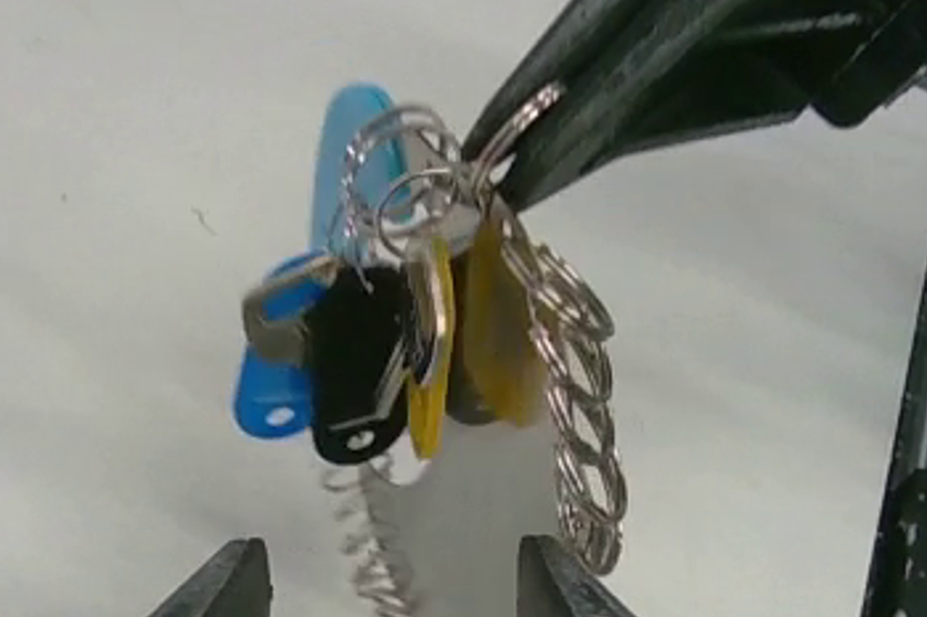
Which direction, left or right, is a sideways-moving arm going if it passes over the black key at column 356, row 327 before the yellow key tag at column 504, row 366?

right

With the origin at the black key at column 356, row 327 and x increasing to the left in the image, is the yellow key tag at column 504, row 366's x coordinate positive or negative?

negative

